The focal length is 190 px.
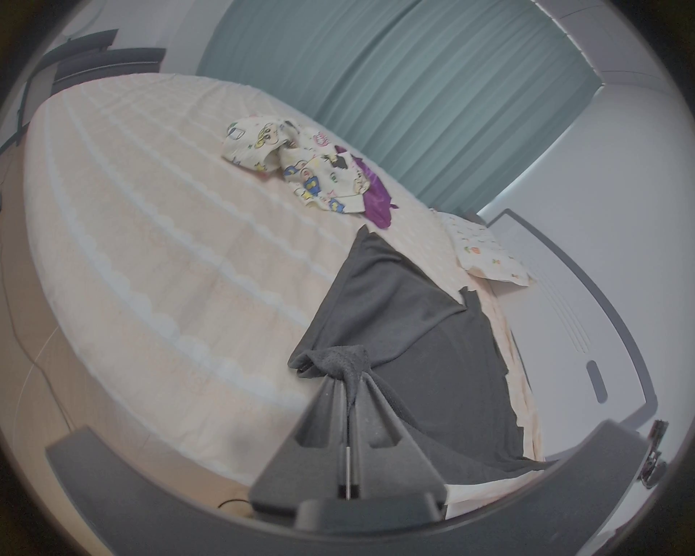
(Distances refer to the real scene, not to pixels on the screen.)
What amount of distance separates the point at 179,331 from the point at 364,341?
0.174 m

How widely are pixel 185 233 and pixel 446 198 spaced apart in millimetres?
1828

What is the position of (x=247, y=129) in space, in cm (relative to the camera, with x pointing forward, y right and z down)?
(23.5, -16.3, -24.5)

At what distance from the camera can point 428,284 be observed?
0.384m

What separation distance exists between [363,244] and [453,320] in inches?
10.18

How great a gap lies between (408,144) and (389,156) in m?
0.182

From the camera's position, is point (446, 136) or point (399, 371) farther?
point (446, 136)

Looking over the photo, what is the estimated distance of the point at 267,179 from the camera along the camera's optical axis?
28.9 cm

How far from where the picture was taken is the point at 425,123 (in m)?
1.126

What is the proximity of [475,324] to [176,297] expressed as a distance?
598mm

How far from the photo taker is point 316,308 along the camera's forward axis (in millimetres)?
201

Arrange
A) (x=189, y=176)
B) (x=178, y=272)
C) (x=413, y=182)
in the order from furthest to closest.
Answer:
(x=413, y=182), (x=189, y=176), (x=178, y=272)

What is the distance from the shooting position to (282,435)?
0.110 metres

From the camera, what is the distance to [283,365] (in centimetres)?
14.3

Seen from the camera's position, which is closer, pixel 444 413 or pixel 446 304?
pixel 444 413

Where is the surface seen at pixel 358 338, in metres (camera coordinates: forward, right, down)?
(0.201, 0.013, 0.066)

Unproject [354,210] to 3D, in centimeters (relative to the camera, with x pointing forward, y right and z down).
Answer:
(38.0, 1.7, -14.2)

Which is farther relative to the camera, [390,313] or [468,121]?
[468,121]

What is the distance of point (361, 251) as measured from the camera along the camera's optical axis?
1.016 feet

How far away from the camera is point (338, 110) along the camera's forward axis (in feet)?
3.892

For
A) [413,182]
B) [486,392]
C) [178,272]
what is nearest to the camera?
[178,272]

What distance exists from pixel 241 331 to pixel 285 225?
0.160 metres

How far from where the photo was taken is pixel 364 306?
0.233 m
